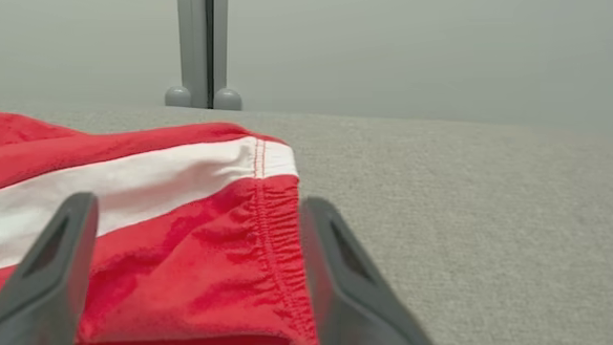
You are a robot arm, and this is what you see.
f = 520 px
Could you figure out which of the spot at pixel (468, 256) and the spot at pixel (294, 313) is farther away?
The spot at pixel (468, 256) is further.
Depth estimate for the spot at pixel (352, 178), please.
About 34.4 centimeters.
How much larger is the depth of the spot at pixel (373, 240) than that of the spot at pixel (48, 320)?
21.9 centimeters, approximately.
What's the distance from my viewpoint to the spot at pixel (152, 147)?
I'd say 21.2 centimeters.
